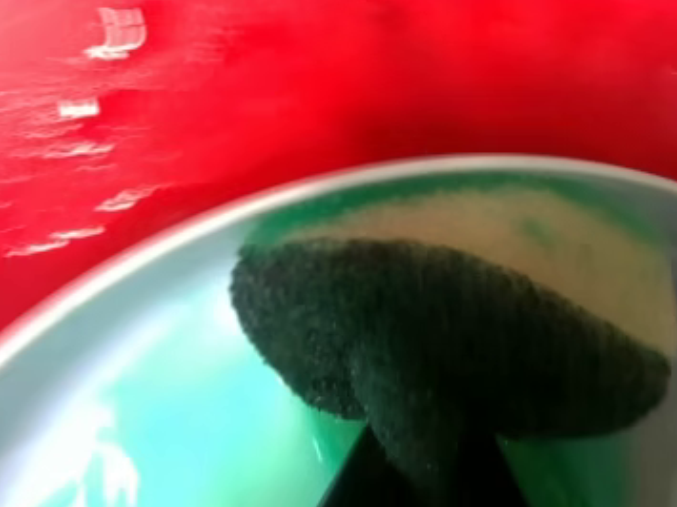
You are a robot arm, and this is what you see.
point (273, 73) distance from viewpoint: 92 millimeters
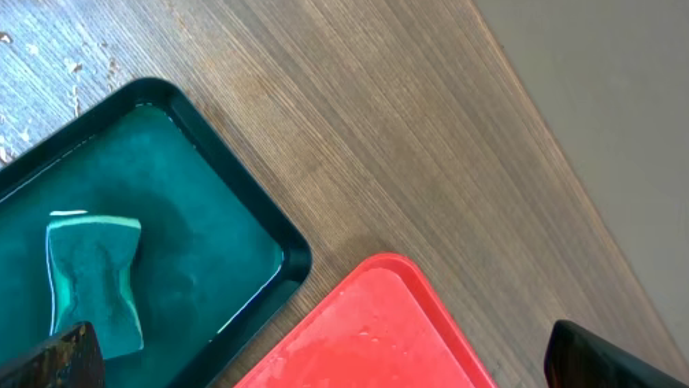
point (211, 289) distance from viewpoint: 336 millimeters
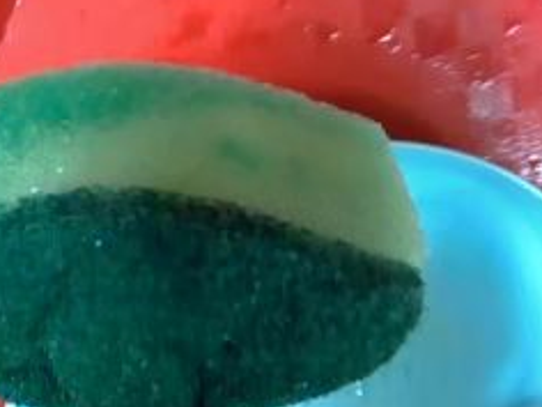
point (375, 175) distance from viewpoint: 89 millimeters
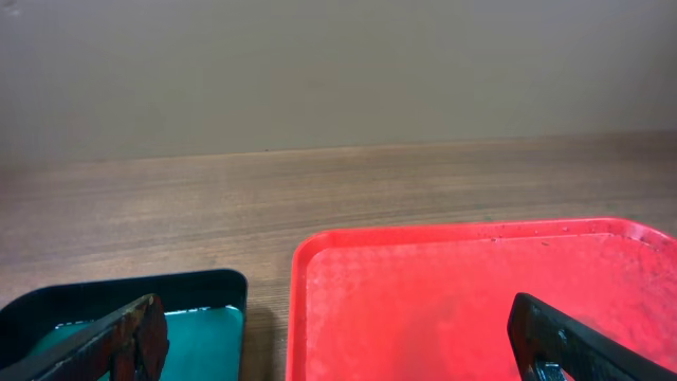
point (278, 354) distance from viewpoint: 274 millimeters
